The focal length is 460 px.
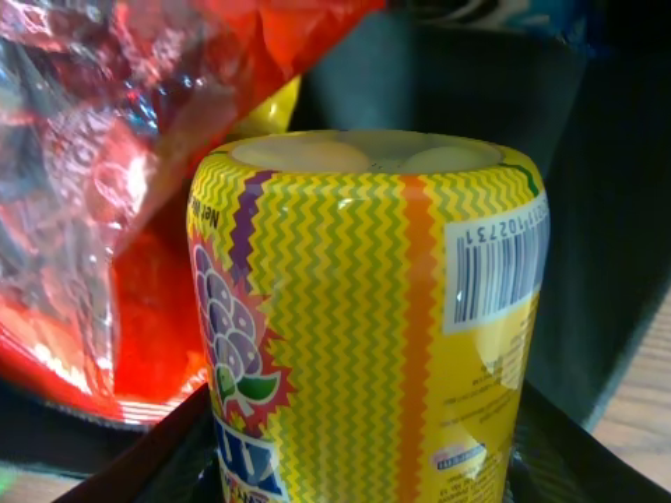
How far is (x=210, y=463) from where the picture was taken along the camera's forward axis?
0.266 ft

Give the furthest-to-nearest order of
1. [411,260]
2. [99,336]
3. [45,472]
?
[45,472] > [99,336] > [411,260]

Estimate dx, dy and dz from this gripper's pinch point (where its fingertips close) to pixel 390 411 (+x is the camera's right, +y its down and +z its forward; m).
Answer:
(0.003, -0.012, -0.032)

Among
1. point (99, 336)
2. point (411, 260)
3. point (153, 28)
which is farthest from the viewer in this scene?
point (99, 336)

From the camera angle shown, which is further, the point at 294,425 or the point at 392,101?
the point at 392,101

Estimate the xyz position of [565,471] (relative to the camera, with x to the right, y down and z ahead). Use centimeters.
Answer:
(3.2, 3.0, 6.0)

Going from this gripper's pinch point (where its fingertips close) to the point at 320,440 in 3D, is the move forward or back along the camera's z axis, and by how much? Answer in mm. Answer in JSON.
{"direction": "back", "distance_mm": 30}

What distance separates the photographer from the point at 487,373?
0.065 metres

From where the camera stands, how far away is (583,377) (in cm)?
10.7

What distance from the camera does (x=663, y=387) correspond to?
189 millimetres

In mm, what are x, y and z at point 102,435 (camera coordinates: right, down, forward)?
(-74, 59, 147)

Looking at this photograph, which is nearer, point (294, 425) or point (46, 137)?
point (294, 425)

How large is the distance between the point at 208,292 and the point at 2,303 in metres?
0.085

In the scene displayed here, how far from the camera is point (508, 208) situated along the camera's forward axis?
5.9 cm

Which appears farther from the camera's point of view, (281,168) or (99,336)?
(99,336)

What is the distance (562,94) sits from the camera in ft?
0.453

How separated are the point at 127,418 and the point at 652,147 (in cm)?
15.8

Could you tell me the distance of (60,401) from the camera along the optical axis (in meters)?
0.149

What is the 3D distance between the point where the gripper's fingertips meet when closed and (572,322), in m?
0.067

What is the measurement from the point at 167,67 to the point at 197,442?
6.8 centimetres

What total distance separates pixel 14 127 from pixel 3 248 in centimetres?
3.0

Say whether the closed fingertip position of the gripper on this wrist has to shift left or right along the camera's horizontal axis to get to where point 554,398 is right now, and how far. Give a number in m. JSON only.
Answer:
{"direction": "right", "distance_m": 0.056}

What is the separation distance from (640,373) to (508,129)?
0.413 feet

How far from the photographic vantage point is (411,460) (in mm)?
65

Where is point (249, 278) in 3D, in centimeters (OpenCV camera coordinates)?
(-1.1, 0.4, 6.0)

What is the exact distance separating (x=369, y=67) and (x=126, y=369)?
113mm

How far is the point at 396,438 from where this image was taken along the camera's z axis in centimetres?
6.4
